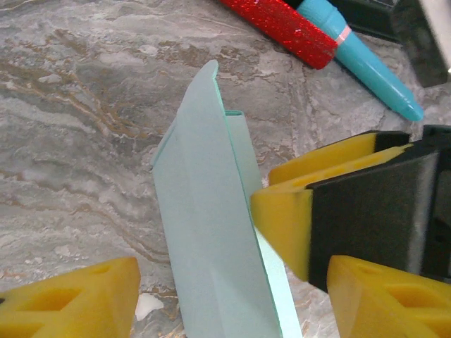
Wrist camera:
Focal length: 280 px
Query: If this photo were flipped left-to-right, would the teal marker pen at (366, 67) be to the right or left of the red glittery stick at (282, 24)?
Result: Left.
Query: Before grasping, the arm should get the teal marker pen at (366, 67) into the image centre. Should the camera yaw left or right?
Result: Right.
